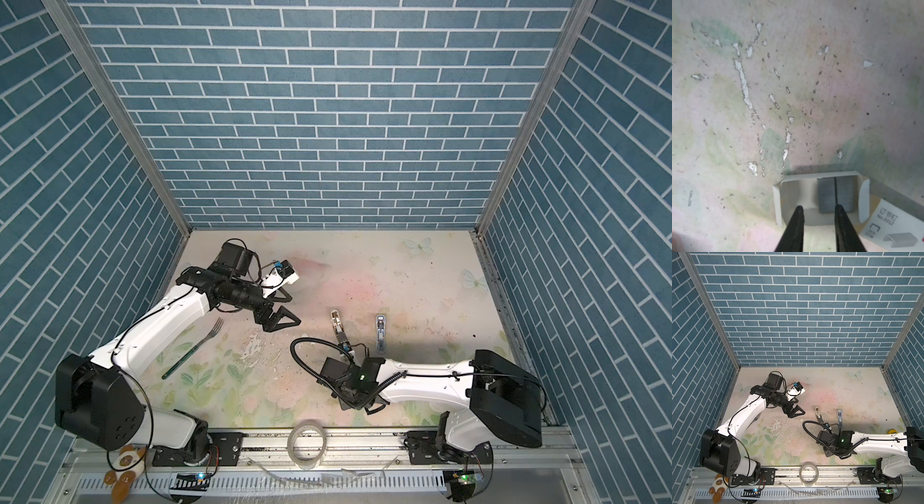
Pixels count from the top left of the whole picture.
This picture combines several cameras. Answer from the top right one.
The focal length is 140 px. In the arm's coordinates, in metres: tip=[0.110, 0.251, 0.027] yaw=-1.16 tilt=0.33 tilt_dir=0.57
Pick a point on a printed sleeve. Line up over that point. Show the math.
Printed sleeve: at (902, 231)
Where the gripper would land: (816, 200)
Gap right in the image ≈ 0.061 m
Gap up in the image ≈ -0.016 m
Image right, in the arm's axes = (cos(yaw), sin(yaw)) = (cos(-1.16), sin(-1.16)) = (0.399, -0.917)
Image up, in the arm's axes = (-sin(yaw), cos(yaw)) = (0.917, 0.399)
Move = gap right · image right + gap up · image up = 0.061 · (0.399, -0.917) + (-0.016) · (0.917, 0.399) = (0.010, -0.062) m
New position = tip + move = (0.110, 0.251) + (0.010, -0.062) = (0.120, 0.189) m
Length of the move = √(0.010² + (-0.062)²) = 0.063 m
Lined up before the move (within 0.02 m)? 0.063 ≥ 0.02, so no
